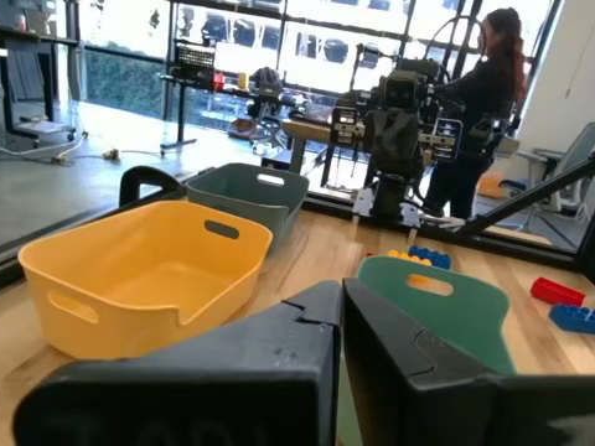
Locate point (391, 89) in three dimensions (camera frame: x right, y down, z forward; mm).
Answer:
(134, -190, 572)

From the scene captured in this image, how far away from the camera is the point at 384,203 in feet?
2.422

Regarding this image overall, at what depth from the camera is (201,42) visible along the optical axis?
3.687 m

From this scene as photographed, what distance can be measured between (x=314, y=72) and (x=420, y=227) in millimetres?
3418

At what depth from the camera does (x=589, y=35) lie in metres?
3.314

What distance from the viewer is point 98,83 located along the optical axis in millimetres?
4268

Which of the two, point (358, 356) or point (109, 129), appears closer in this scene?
point (358, 356)

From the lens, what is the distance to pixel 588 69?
3.371 meters

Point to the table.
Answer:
(317, 283)

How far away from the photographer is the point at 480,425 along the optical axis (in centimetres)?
3.7

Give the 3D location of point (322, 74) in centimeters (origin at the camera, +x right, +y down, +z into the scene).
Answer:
(24.2, -140.9, 382.5)

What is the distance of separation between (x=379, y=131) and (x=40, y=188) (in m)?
2.694

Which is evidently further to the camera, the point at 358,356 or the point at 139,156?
the point at 139,156

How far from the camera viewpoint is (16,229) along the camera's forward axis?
2.042 metres

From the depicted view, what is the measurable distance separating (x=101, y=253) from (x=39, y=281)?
3.80 inches

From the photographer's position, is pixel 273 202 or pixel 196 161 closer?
pixel 273 202

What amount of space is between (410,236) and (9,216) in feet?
7.504

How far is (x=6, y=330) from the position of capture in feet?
1.095
